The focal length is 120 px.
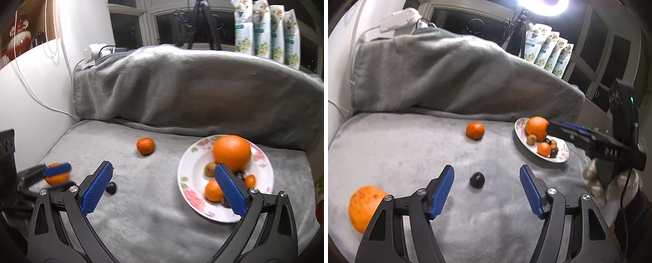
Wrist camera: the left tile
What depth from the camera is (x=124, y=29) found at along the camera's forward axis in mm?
656

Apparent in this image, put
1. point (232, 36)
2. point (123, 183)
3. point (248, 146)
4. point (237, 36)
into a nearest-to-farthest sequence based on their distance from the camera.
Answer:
point (248, 146) → point (123, 183) → point (237, 36) → point (232, 36)

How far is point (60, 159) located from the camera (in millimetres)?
288

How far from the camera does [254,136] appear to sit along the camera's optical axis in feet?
0.77

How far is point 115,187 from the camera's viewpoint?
0.20 meters

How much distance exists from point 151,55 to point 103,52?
17.7 centimetres

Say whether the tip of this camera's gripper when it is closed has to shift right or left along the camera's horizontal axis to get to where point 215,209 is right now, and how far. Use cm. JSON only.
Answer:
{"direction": "right", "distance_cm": 7.6}

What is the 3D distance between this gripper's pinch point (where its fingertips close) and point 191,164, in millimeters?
103

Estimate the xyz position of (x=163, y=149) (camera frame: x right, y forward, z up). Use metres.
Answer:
(0.002, 0.280, -0.049)

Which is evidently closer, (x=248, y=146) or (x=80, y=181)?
(x=248, y=146)

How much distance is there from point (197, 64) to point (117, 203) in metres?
0.29

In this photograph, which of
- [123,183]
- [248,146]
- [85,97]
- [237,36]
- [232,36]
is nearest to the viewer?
[248,146]

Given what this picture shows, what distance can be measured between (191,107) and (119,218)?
26.0cm

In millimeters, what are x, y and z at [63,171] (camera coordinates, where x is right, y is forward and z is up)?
(-173, 158, -76)

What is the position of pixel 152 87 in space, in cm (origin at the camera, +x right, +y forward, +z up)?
(-2.3, 27.5, 9.3)

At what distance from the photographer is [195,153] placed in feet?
0.75

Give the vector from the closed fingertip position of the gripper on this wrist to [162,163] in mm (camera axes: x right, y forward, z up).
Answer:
(-2, 121, -37)

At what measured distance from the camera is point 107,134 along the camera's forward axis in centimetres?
35.2

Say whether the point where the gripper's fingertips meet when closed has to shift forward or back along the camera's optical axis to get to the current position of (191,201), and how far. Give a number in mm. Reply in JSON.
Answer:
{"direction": "forward", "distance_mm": 23}

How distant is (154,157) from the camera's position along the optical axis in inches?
10.41

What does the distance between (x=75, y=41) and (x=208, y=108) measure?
57.6 cm

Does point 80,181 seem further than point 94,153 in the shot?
No

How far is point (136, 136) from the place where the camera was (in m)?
0.33

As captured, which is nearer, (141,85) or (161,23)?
(141,85)

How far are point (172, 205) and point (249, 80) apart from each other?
0.26 metres

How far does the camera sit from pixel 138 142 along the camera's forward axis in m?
0.27

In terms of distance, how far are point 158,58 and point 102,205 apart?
1.021 feet
